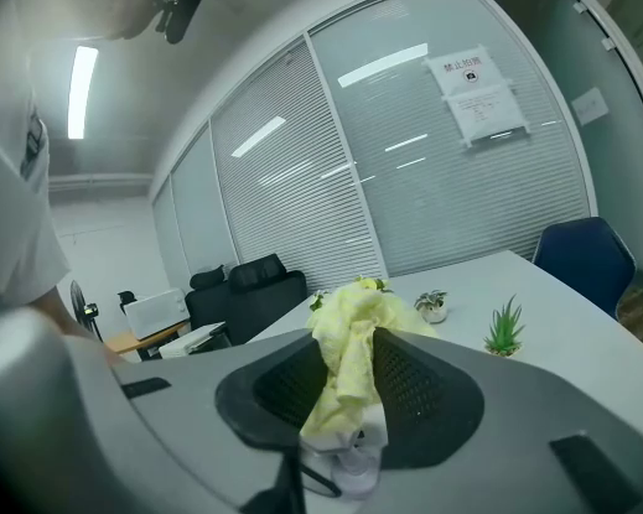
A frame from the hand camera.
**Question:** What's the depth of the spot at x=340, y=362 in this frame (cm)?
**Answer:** about 10.5 cm

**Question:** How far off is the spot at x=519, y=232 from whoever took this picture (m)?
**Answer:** about 0.531 m

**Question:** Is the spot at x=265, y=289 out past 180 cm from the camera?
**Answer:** no

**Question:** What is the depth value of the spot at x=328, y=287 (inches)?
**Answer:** about 43.5 in

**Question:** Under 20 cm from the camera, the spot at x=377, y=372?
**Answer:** yes

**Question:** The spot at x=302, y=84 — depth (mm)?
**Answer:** about 873 mm

